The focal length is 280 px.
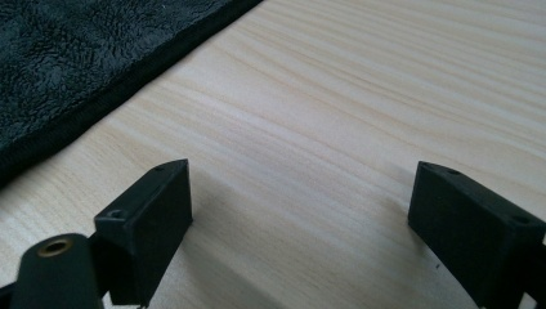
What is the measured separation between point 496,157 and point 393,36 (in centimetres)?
7.9

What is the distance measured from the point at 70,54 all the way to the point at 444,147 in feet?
0.60

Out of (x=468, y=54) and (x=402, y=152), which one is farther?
(x=468, y=54)

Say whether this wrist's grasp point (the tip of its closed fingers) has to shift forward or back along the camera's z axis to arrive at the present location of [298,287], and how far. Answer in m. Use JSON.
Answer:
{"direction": "back", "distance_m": 0.022}

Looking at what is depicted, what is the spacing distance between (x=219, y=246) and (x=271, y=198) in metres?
0.03

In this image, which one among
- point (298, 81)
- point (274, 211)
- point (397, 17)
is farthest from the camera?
point (397, 17)

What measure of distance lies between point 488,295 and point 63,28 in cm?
20.9

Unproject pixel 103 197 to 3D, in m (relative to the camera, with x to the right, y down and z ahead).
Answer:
(-0.064, 0.016, 0.105)

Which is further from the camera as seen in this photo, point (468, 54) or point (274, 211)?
point (468, 54)

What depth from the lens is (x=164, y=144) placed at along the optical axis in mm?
117

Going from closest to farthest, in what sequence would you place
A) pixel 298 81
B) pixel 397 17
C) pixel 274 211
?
pixel 274 211 → pixel 298 81 → pixel 397 17

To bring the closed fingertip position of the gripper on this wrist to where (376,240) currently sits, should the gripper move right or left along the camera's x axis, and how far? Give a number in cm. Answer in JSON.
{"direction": "right", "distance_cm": 2.8}

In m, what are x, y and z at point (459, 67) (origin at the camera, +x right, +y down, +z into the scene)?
(0.093, -0.043, 0.139)

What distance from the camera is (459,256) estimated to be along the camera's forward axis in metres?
0.07

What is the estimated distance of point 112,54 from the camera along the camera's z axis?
0.455 feet

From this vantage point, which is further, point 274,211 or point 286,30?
point 286,30

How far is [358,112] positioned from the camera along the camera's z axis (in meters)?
0.12

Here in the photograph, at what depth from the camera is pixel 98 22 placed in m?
0.15

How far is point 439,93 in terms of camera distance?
0.13m

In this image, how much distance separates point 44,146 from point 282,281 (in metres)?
0.11

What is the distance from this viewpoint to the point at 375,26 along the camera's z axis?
155 mm

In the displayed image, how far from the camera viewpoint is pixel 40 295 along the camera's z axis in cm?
4.3

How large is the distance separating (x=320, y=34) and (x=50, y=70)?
0.447ft

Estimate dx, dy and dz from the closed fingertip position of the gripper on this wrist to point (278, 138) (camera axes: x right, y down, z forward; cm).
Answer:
(-0.6, -1.3, 0.6)

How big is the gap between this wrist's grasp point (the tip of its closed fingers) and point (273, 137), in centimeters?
1.7

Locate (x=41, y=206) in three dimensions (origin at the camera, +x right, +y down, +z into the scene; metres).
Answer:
(-0.086, 0.020, 0.104)

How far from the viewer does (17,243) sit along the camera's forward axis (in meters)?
0.10
